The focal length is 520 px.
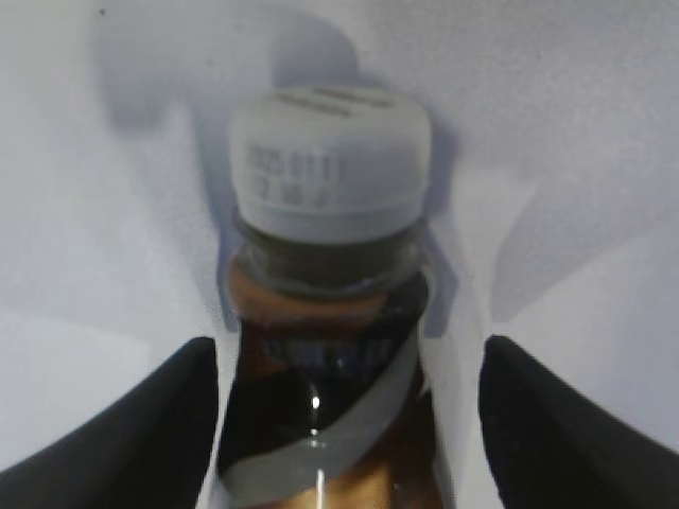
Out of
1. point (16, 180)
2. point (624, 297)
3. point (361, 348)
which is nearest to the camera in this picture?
point (361, 348)

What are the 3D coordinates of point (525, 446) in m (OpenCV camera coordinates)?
(0.033, 0.038, 0.094)

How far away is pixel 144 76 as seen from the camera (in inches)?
4.06

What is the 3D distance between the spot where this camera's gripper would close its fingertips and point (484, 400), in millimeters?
30

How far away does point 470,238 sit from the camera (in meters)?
0.124

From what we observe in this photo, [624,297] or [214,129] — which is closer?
[214,129]

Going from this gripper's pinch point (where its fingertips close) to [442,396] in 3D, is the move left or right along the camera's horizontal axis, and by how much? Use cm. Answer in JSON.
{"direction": "right", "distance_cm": 2.7}

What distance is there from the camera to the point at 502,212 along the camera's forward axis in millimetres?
121

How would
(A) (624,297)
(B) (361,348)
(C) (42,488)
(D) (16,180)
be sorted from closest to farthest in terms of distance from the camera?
(C) (42,488)
(B) (361,348)
(D) (16,180)
(A) (624,297)

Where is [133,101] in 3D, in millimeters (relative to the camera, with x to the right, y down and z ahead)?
(-42, -27, 106)

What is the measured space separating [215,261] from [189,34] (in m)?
0.051

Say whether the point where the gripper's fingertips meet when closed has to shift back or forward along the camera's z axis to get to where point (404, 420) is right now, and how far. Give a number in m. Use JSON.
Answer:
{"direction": "back", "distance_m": 0.023}

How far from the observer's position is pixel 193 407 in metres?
0.101

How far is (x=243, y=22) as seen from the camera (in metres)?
0.099

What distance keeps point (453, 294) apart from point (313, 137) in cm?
6.5

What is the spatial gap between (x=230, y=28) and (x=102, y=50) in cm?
2.5

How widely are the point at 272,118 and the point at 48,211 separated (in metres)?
0.062

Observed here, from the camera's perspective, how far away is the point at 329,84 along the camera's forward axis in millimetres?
105

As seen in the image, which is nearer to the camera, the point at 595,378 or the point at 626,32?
the point at 626,32

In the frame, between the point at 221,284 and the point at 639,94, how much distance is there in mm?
102

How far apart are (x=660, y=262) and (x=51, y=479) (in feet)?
0.438

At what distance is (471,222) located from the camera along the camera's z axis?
0.401ft

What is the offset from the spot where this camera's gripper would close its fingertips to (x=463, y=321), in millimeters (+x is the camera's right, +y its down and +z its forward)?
(30, -10, 17)

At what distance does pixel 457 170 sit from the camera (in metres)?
0.115

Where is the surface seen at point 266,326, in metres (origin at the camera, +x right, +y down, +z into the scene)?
(-0.013, 0.016, 0.092)

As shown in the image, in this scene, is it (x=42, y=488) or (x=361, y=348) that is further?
(x=361, y=348)

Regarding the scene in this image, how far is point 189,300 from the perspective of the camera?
5.15 inches
